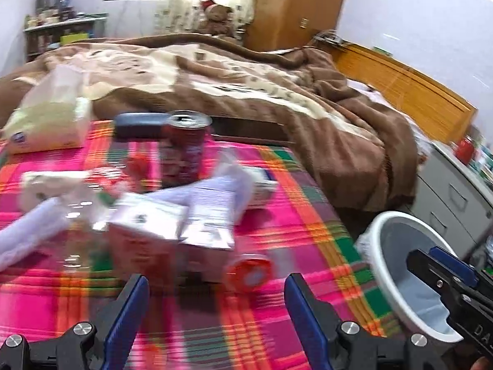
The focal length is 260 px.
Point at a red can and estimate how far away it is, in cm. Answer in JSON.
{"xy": [185, 129], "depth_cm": 25.0}
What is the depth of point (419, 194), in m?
0.77
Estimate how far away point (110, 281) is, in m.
0.20
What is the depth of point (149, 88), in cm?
62.9
